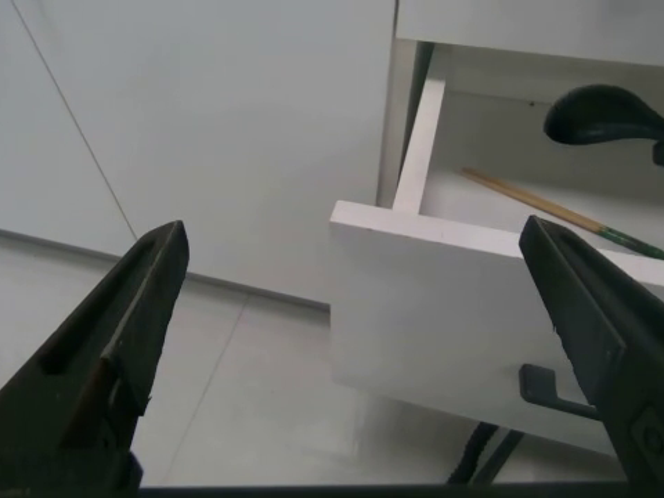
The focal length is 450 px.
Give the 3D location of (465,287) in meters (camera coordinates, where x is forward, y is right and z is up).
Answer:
(0.258, 0.076, -0.022)

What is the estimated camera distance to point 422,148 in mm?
350

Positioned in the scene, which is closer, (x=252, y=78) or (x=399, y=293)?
(x=399, y=293)

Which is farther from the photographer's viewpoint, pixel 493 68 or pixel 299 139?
pixel 493 68

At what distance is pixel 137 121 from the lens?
0.528 m

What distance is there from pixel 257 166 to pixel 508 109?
0.342 m

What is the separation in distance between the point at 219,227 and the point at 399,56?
1.159 feet

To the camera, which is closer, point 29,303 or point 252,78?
point 252,78

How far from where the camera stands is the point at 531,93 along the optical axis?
1.996 ft

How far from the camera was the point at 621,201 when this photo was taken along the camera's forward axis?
0.507m

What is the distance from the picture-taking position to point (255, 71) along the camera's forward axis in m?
0.446

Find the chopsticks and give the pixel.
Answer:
[566,217]

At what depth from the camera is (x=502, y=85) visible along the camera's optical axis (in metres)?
0.609

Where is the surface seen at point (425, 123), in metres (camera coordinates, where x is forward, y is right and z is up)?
(0.373, 0.076, 0.102)

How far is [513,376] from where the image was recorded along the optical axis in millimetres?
318

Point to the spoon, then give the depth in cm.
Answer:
[602,114], 26.9 cm

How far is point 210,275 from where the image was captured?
74.4 cm

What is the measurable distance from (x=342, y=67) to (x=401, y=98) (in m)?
0.064
